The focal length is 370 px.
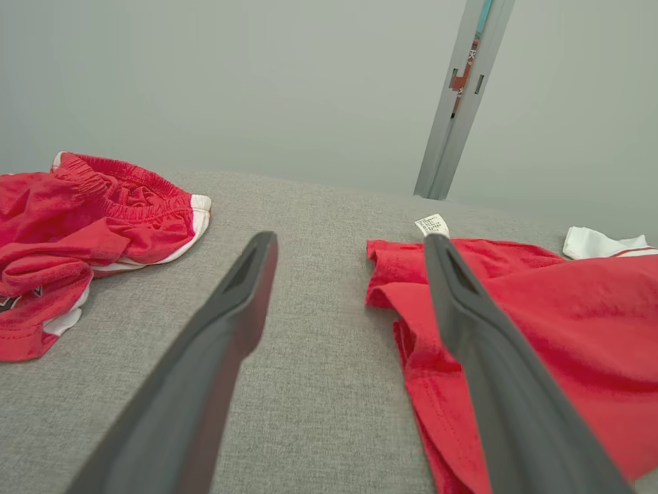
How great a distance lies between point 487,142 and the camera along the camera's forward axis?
730 millimetres

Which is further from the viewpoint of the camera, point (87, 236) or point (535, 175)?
point (535, 175)

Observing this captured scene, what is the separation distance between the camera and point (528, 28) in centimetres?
61.5

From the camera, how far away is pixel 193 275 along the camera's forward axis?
285mm

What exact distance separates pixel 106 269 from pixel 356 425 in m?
0.201

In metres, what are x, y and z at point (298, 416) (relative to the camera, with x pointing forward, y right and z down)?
(0.208, -0.016, 0.093)

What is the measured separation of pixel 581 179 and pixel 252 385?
833 mm

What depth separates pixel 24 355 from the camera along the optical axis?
21.2 cm

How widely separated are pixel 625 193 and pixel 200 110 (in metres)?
0.923

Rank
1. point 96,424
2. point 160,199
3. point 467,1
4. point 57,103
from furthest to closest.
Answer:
point 57,103, point 467,1, point 160,199, point 96,424

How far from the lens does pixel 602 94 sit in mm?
669

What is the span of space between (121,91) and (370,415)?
75.9 cm

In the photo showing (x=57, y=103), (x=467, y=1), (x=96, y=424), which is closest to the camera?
(x=96, y=424)

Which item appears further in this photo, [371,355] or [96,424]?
[371,355]

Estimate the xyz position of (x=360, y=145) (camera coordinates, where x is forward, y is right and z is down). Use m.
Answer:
(0.743, 0.067, -0.209)

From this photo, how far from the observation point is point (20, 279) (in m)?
0.211

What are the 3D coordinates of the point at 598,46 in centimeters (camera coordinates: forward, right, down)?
(62.5, 49.2, -36.6)

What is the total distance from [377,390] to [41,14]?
0.845 m

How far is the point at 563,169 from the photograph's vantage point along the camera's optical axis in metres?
0.754

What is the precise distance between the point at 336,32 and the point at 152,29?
1.084ft

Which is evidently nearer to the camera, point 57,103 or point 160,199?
point 160,199

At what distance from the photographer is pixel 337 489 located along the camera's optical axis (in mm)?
184

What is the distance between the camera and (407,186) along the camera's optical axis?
0.786m
